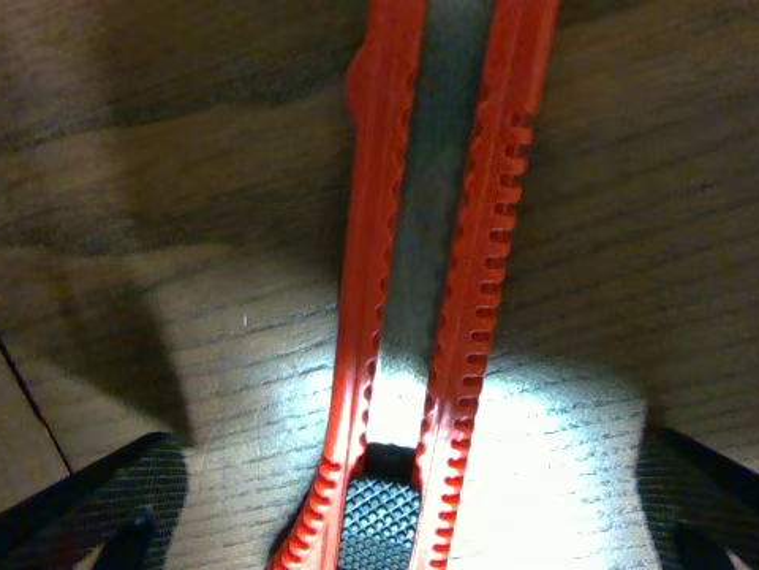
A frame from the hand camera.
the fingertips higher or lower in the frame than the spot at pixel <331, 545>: higher
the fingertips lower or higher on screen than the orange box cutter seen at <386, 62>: lower
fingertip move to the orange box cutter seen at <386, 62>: left: 3 mm, up: 69 mm, forward: 7 mm
